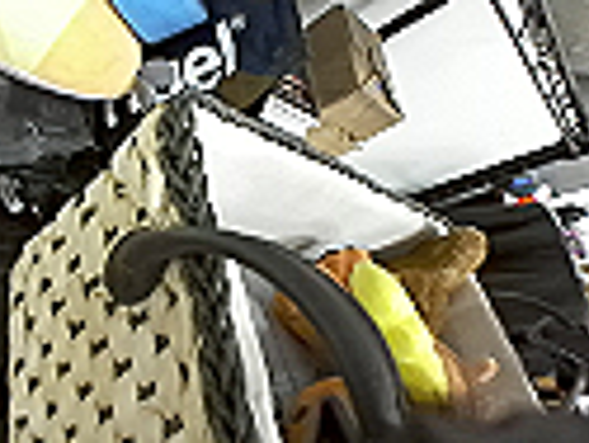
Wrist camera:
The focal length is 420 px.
Question: Tell me the distance from the viewpoint to pixel [515, 374]. [m]
Answer: 0.39 m.

Question: Tell me the distance from the camera to pixel [520, 120]. [m]
Answer: 1.57 m.

Question: Is pixel [586, 181] or is pixel [586, 341] the farther one from the camera?
Answer: Pixel [586, 181].

Question: Work out how far pixel [431, 153] is from the camera's viewpoint. [m]
Answer: 1.71 m.

Question: For the log: distance between pixel [431, 153] and pixel [515, 374]? [m]
Answer: 1.42 m.

Question: What is the true 3D distance from pixel [586, 181] to pixel [520, 120]? [m]
Answer: 0.48 m.

